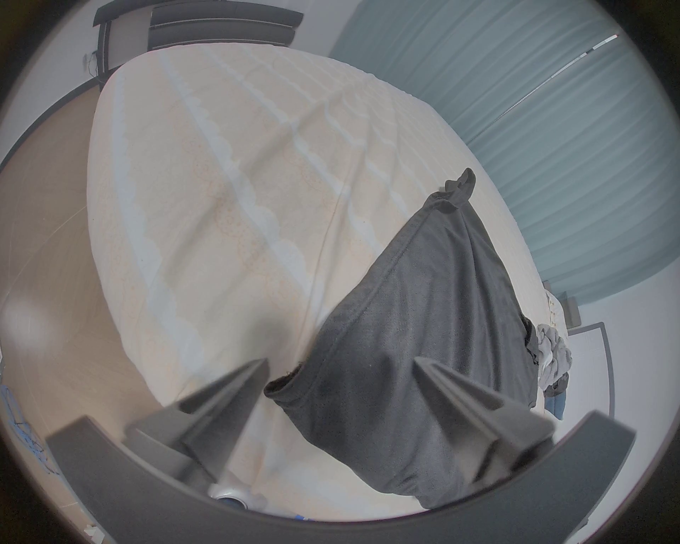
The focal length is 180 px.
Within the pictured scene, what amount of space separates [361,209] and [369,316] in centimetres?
8.9

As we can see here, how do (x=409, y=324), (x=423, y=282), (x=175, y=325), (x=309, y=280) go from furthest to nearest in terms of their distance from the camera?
(x=423, y=282) → (x=409, y=324) → (x=309, y=280) → (x=175, y=325)

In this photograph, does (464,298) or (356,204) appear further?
(464,298)

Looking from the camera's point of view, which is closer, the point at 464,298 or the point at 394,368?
the point at 394,368

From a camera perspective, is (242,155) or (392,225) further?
(392,225)

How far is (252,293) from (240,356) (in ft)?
0.11

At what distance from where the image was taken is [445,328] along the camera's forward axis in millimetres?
151

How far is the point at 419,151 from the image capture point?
284mm

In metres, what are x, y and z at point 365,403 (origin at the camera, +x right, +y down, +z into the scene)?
(0.016, 0.079, 0.095)

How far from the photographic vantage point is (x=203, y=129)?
0.10m

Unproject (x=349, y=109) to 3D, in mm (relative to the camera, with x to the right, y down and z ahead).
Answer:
(16, -241, 218)

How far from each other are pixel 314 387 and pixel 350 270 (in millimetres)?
78

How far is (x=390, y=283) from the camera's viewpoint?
0.453 ft

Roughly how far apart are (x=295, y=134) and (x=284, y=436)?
230mm

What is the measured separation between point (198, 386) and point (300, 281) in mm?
81

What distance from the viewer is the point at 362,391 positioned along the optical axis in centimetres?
9.7

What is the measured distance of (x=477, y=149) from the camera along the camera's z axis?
1000 millimetres

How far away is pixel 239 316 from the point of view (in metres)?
0.09

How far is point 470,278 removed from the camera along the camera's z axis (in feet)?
0.60

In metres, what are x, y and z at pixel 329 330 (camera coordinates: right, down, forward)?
(-0.006, 0.034, 0.103)

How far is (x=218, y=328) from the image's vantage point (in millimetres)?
81

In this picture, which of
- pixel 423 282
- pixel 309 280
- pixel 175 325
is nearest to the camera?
pixel 175 325

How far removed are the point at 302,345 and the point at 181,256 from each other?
0.275ft
